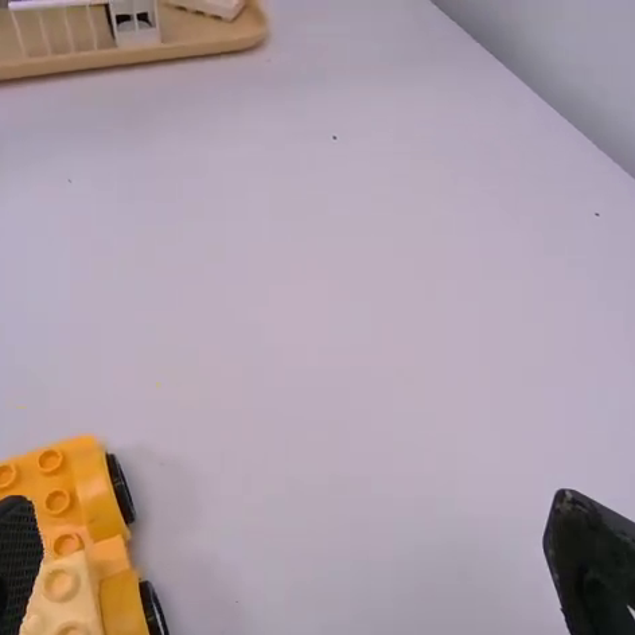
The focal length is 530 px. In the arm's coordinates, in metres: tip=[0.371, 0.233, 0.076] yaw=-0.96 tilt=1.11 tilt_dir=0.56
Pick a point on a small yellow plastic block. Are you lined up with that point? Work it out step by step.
Small yellow plastic block: at (62, 618)
Going straight down, the gripper lands at: (265, 623)
Error right in the image ~ -0.058 m
Error up in the image ~ -0.005 m
Image right, in the arm's axes = (cos(yaw), sin(yaw)) = (cos(-0.96), sin(-0.96)) = (0.574, -0.819)
Image up, in the arm's axes = (-sin(yaw), cos(yaw)) = (0.819, 0.574)
Move = error right * image right + error up * image up = -0.058 * (0.574, -0.819) + (-0.005) * (0.819, 0.574) = (-0.037, 0.045) m
Target = tip + move = (0.371, 0.233) + (-0.037, 0.045) = (0.334, 0.278) m
Distance to move = sqrt((-0.037)**2 + 0.045**2) = 0.058 m
Lined up (within 0.02 m)? 0.058 >= 0.02, so no
